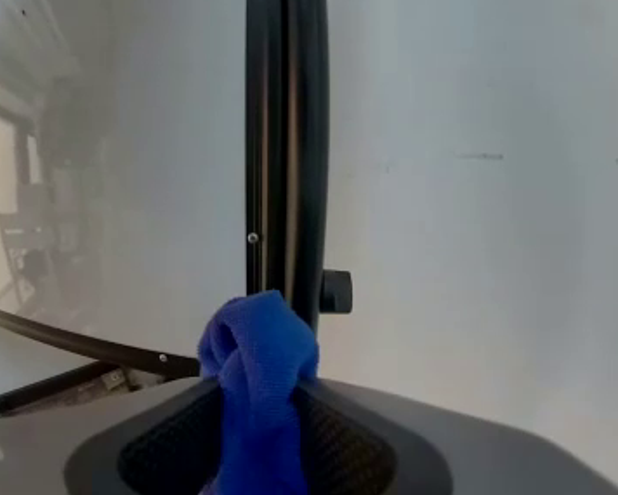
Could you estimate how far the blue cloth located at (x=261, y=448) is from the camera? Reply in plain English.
In camera coordinates, the blue cloth located at (x=261, y=448) has a depth of 8.5 centimetres.
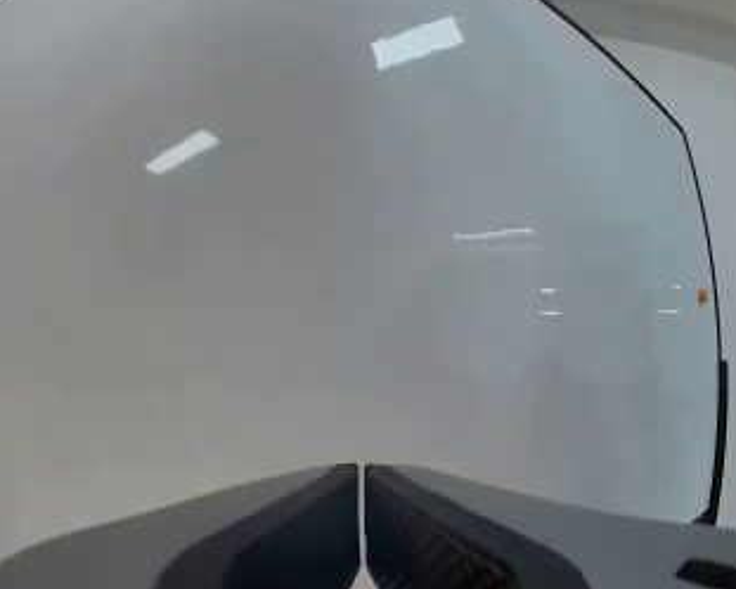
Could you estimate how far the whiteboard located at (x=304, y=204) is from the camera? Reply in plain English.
In camera coordinates, the whiteboard located at (x=304, y=204) has a depth of 24.1 centimetres.
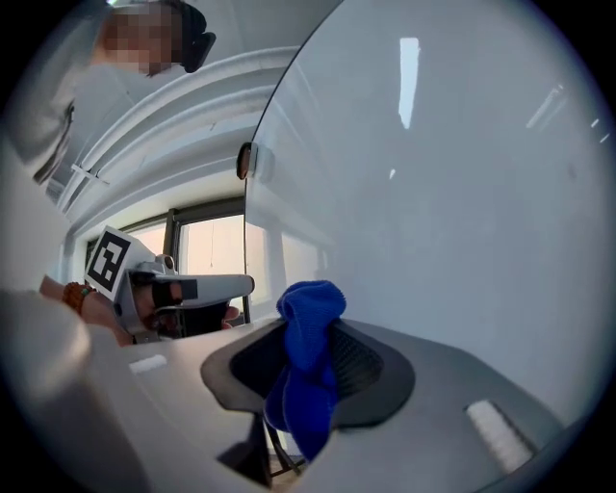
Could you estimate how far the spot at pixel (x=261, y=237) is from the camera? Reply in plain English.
In camera coordinates, the spot at pixel (x=261, y=237) has a depth of 31.6 centimetres.
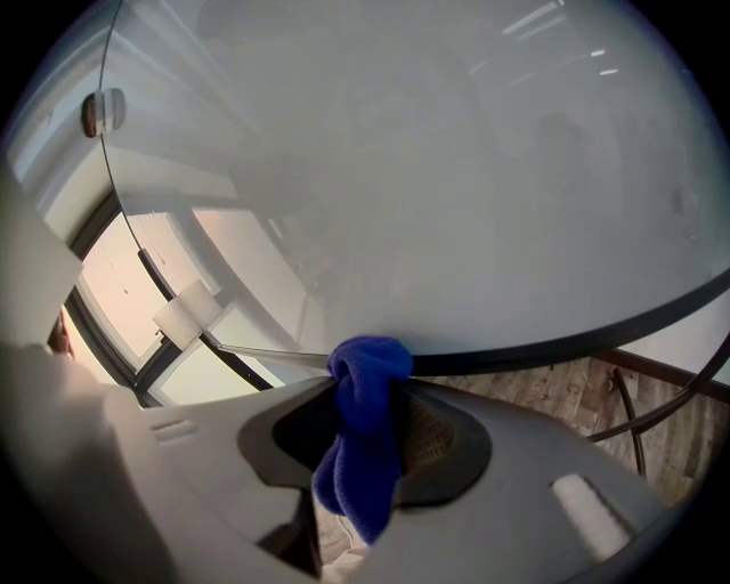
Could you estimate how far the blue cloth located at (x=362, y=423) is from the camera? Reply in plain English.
In camera coordinates, the blue cloth located at (x=362, y=423) has a depth of 8.5 centimetres.
